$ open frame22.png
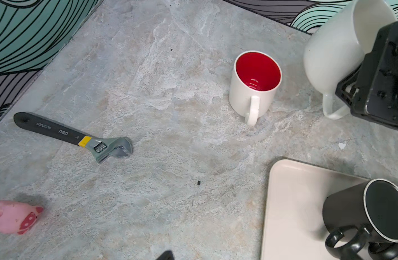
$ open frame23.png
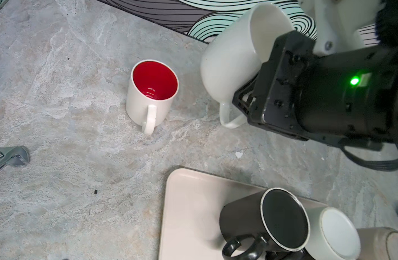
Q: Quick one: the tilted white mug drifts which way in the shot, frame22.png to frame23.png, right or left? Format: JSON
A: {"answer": "left"}
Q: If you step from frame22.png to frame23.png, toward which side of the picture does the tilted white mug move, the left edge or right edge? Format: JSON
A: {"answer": "left edge"}
